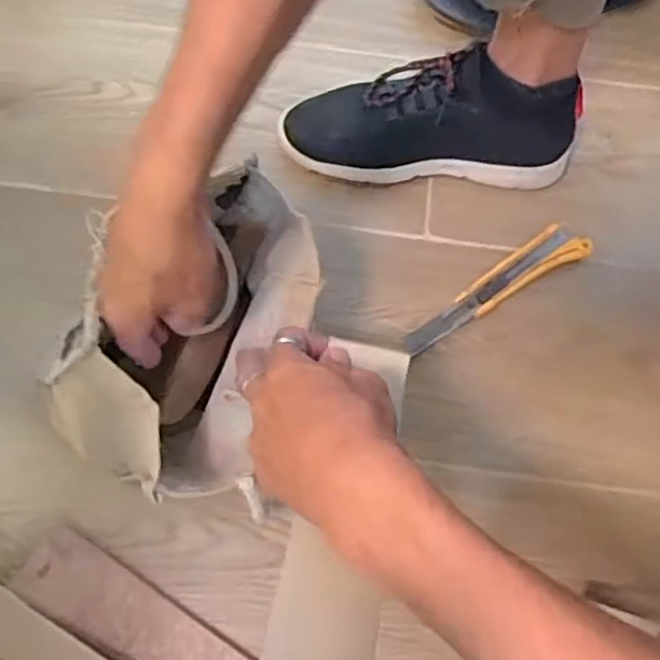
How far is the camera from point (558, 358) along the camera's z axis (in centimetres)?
58.6

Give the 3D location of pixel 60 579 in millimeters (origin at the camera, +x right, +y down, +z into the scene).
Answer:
(-197, 182, 493)

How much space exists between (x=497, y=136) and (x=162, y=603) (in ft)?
1.531

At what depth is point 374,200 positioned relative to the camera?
63.1 cm

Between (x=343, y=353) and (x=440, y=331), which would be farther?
(x=440, y=331)

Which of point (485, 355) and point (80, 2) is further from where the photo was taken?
point (80, 2)

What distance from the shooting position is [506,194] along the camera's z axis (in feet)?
2.086

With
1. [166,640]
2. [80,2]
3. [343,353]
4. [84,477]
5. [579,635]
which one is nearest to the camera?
[579,635]

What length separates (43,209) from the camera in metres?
0.615

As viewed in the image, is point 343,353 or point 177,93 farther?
point 343,353

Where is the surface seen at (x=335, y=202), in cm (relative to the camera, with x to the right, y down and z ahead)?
(0.5, -11.8, 62.4)

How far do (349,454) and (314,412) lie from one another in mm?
34

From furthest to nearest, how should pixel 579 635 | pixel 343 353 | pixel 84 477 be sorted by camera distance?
pixel 84 477 → pixel 343 353 → pixel 579 635

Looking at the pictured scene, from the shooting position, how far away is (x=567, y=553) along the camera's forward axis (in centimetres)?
52.6

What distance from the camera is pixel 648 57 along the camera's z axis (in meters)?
0.709

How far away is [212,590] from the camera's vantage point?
50.5 centimetres

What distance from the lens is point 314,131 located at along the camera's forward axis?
59.4cm

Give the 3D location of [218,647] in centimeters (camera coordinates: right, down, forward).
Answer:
(-8.0, 22.9, 48.6)

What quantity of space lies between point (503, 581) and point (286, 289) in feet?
0.914

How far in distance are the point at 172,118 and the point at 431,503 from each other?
0.202 m

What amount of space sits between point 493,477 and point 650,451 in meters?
0.136

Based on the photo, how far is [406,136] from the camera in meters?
0.595

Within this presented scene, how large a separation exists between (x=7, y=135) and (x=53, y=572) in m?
0.406
